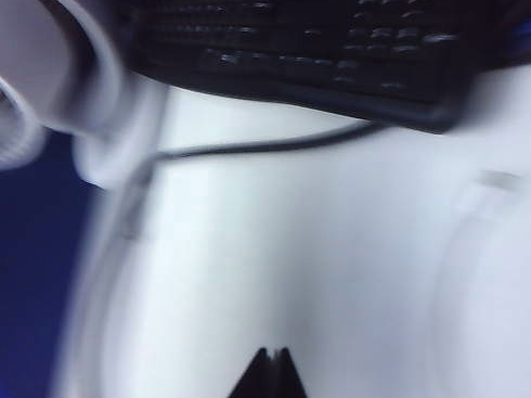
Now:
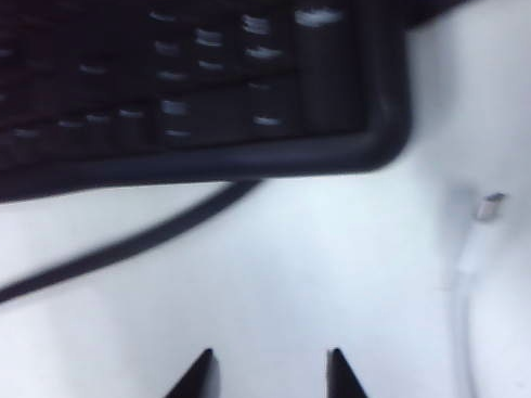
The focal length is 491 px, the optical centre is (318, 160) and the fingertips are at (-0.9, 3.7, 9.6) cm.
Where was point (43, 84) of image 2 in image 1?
[282, 32]
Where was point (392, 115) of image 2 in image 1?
[449, 104]
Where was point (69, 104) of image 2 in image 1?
[290, 48]
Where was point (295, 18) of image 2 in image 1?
[424, 38]
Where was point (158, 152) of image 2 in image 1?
[324, 88]
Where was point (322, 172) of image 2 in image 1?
[406, 125]
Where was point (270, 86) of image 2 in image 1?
[398, 67]
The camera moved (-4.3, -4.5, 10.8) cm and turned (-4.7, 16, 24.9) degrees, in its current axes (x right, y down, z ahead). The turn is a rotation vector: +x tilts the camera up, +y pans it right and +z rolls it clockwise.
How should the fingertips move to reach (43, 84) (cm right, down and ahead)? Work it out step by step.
Match in image 1: (282, 32)
Lens distortion: small
Corrected for the turn = (282, 32) rotated by (4.7, -16, -24.9) degrees = (72, 39)
Disparity in y = 39 − 84 = -45 px
Pixels from centre = 39 − 160 = -121 px
Depth = (focal length × move down − pixels from centre × move ahead) / disparity = (491 × (-4.5) − (-121) × 10.8) / (-45) = (-2209.5 − (-1306.8)) / (-45) = -902.7 / (-45) = 20.1 cm
Right of the camera = (x − centre x) × depth / focal length = (43 − 318) × 20.1 / 491 = -11.3 cm
Down from the camera = (y − centre y) × depth / focal length = (84 − 160) × 20.1 / 491 = -3.1 cm
Offset = (right, down, depth) − fingertips = (-11.3, -3.1, 20.1) − (-0.9, 3.7, 9.6) = (-10.4, -6.8, 10.5) cm
Is that point where the fingertips would close? no
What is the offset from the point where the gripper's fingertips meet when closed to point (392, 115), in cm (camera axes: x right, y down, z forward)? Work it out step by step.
Match in image 1: (449, 104)
Lens distortion: small
Corrected for the turn = (449, 104) rotated by (4.7, -16, -24.9) degrees = (270, 45)
Disparity in x = 270 − 392 = -122 px
Pixels from centre = 270 − 318 = -48 px
Depth = (focal length × move right − pixels from centre × move ahead) / disparity = (491 × (-4.3) − (-48) × 10.8) / (-122) = (-2111.3 − (-518.4)) / (-122) = -1592.9 / (-122) = 13.1 cm
Right of the camera = (x − centre x) × depth / focal length = (392 − 318) × 13.1 / 491 = 2.0 cm
Down from the camera = (y − centre y) × depth / focal length = (115 − 160) × 13.1 / 491 = -1.2 cm
Offset = (right, down, depth) − fingertips = (2.0, -1.2, 13.1) − (-0.9, 3.7, 9.6) = (2.9, -4.9, 3.5) cm
Is that point where the fingertips would close? no
